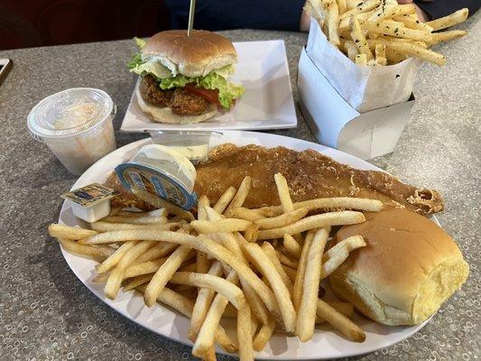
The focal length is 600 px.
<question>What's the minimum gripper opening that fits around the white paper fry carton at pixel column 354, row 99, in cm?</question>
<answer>approximately 10.3 cm</answer>
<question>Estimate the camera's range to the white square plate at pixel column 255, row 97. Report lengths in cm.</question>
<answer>approximately 62.6 cm</answer>
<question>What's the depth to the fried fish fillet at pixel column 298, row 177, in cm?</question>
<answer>approximately 47.8 cm</answer>
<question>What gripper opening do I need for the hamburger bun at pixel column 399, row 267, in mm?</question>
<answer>approximately 91 mm</answer>
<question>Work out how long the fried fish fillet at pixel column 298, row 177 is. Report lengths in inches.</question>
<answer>approximately 10.3 in</answer>
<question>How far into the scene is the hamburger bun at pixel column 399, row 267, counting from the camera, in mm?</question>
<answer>approximately 398 mm</answer>
